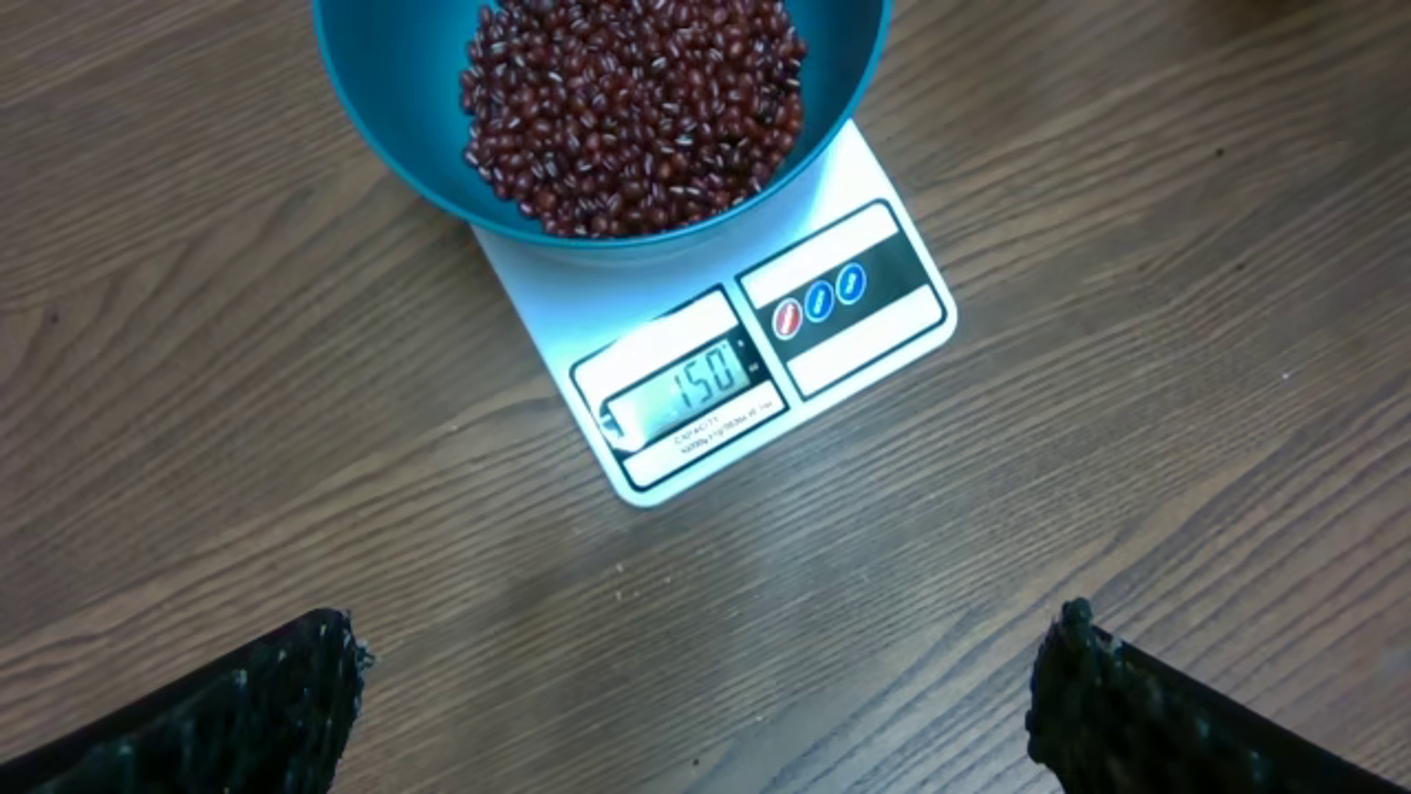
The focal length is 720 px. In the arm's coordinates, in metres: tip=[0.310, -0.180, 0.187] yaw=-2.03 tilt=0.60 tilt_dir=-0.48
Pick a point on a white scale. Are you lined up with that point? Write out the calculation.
White scale: pixel (885, 309)
Where the gripper would land if lowered vertically: (698, 550)
Error right in the picture ≈ 0.072 m
Error up in the picture ≈ 0.094 m
Picture right, in the arm's axes = (cos(yaw), sin(yaw)) = (cos(-2.03), sin(-2.03)) = (-0.443, -0.896)
Picture up, in the arm's axes = (-sin(yaw), cos(yaw)) = (0.896, -0.443)
Move = error right × picture right + error up × picture up = 0.072 × (-0.443, -0.896) + 0.094 × (0.896, -0.443) = (0.052, -0.106) m
Goal = tip + move = (0.310, -0.180) + (0.052, -0.106) = (0.362, -0.286) m
Distance to move = √(0.052² + (-0.106)²) = 0.118 m
Lined up (within 0.02 m)? 0.118 ≥ 0.02, so no
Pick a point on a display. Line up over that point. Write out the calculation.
Display: pixel (695, 391)
Where the gripper would land if lowered vertically: (698, 550)
Error right in the picture ≈ -0.002 m
Error up in the picture ≈ 0.062 m
Picture right, in the arm's axes = (cos(yaw), sin(yaw)) = (cos(-2.03), sin(-2.03)) = (-0.443, -0.896)
Picture up, in the arm's axes = (-sin(yaw), cos(yaw)) = (0.896, -0.443)
Move = error right × picture right + error up × picture up = -0.002 × (-0.443, -0.896) + 0.062 × (0.896, -0.443) = (0.056, -0.026) m
Goal = tip + move = (0.310, -0.180) + (0.056, -0.026) = (0.366, -0.206) m
Distance to move = √(0.056² + (-0.026)²) = 0.062 m
Lined up already (within 0.02 m)? 0.062 ≥ 0.02, so no
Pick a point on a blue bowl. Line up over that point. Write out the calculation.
Blue bowl: pixel (397, 153)
Where the gripper would land if lowered vertically: (698, 550)
Error right in the picture ≈ -0.087 m
Error up in the picture ≈ 0.118 m
Picture right, in the arm's axes = (cos(yaw), sin(yaw)) = (cos(-2.03), sin(-2.03)) = (-0.443, -0.896)
Picture up, in the arm's axes = (-sin(yaw), cos(yaw)) = (0.896, -0.443)
Move = error right × picture right + error up × picture up = -0.087 × (-0.443, -0.896) + 0.118 × (0.896, -0.443) = (0.144, 0.026) m
Goal = tip + move = (0.310, -0.180) + (0.144, 0.026) = (0.454, -0.154) m
Distance to move = √(0.144² + 0.026²) = 0.146 m
Lined up already (within 0.02 m)? 0.146 ≥ 0.02, so no
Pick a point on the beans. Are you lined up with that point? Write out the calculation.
Beans: pixel (629, 100)
Where the gripper would land if lowered vertically: (698, 550)
Error right in the picture ≈ -0.026 m
Error up in the picture ≈ 0.158 m
Picture right, in the arm's axes = (cos(yaw), sin(yaw)) = (cos(-2.03), sin(-2.03)) = (-0.443, -0.896)
Picture up, in the arm's axes = (-sin(yaw), cos(yaw)) = (0.896, -0.443)
Move = error right × picture right + error up × picture up = -0.026 × (-0.443, -0.896) + 0.158 × (0.896, -0.443) = (0.153, -0.047) m
Goal = tip + move = (0.310, -0.180) + (0.153, -0.047) = (0.463, -0.227) m
Distance to move = √(0.153² + (-0.047)²) = 0.160 m
Lined up (within 0.02 m)? 0.160 ≥ 0.02, so no
